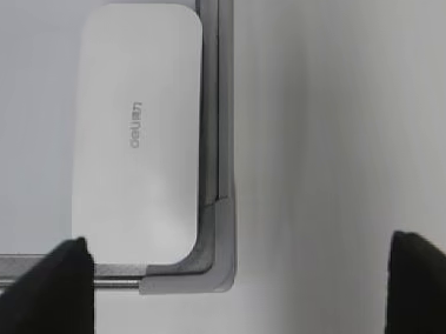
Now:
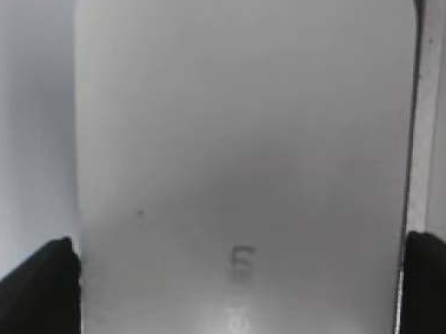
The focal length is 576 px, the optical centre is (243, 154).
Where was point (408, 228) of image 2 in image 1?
[226, 135]
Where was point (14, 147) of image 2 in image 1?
[51, 101]
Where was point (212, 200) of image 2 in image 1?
[126, 87]
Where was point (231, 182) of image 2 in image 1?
[134, 81]
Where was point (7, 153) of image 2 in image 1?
[47, 103]
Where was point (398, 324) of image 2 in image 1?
on the gripper
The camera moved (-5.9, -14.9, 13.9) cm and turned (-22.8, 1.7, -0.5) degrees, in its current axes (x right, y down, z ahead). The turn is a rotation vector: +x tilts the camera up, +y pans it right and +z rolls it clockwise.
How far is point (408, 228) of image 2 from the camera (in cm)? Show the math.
In image 1: (226, 135)
Lens distortion: small
Without the rotation = (226, 135) rotated by (22.8, -1.7, 0.5) degrees = (207, -111)
Parallax in y = -111 - 228 = -339 px
Pixels from centre = -111 - 154 = -265 px
Depth = (focal length · move down - pixels from centre · move ahead) / parallax = (576 · (-14.9) - (-265) · 13.9) / (-339) = (-8582.4 - (-3683.5)) / (-339) = -4898.9 / (-339) = 14.5 cm
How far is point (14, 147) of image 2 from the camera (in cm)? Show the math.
In image 1: (51, 101)
Lens distortion: small
Without the rotation = (51, 101) rotated by (22.8, -1.7, 0.5) degrees = (7, -157)
Parallax in y = -157 - 147 = -304 px
Pixels from centre = -157 - 154 = -311 px
Depth = (focal length · move down - pixels from centre · move ahead) / parallax = (576 · (-14.9) - (-311) · 13.9) / (-304) = (-8582.4 - (-4322.9)) / (-304) = -4259.5 / (-304) = 14.0 cm
